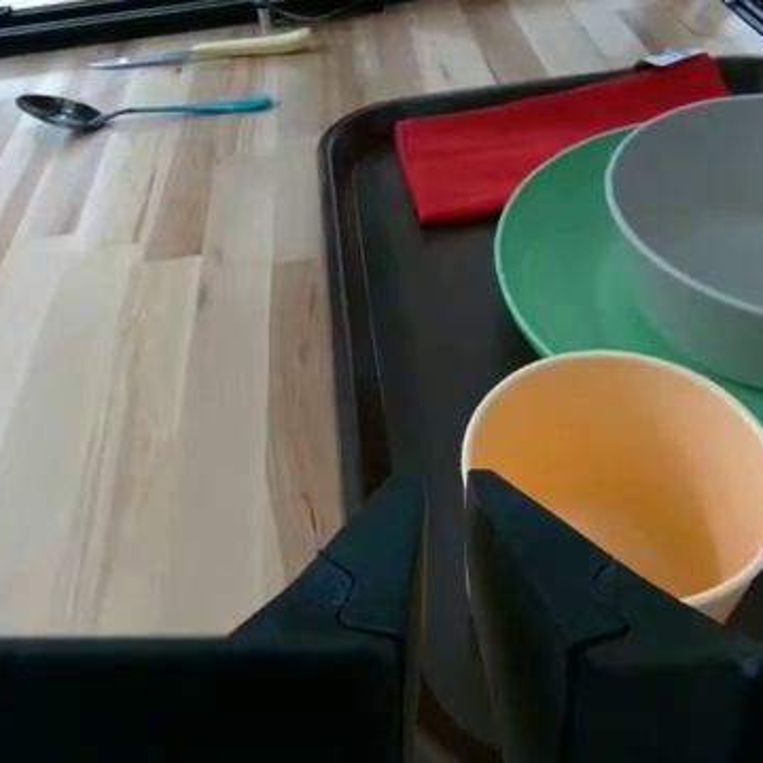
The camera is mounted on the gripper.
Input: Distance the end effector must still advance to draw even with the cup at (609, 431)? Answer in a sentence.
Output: The gripper's remaining advance to be level with the cup at (609, 431) is 0.119 m.
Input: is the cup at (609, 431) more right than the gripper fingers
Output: yes
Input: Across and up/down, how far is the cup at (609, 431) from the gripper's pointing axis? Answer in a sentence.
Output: To center the cup at (609, 431) on the tool axis, the gripper moves 0.064 m to the right and 0.039 m down.
